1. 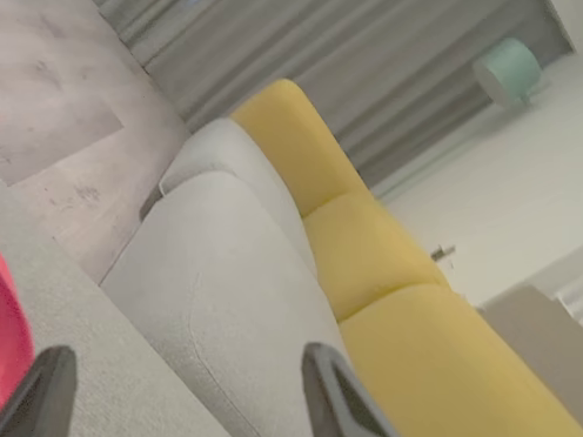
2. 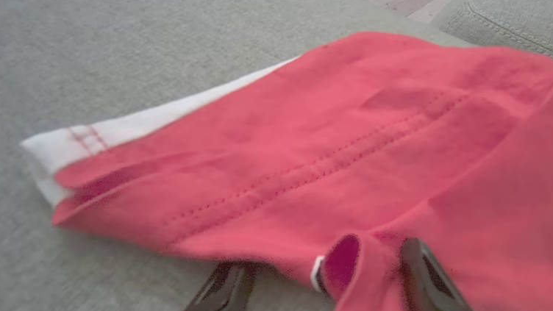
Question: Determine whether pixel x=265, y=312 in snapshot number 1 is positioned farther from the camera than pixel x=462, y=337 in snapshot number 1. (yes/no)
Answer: No

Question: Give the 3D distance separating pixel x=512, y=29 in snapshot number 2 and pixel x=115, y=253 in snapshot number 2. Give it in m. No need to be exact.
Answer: 0.4m

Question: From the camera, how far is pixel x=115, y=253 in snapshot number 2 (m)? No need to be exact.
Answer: 0.1m

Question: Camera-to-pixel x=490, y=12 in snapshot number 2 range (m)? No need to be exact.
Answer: 0.4m

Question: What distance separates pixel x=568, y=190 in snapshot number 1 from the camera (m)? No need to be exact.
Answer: 2.3m

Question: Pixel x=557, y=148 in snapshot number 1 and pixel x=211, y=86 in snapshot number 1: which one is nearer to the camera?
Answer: Pixel x=557, y=148 in snapshot number 1

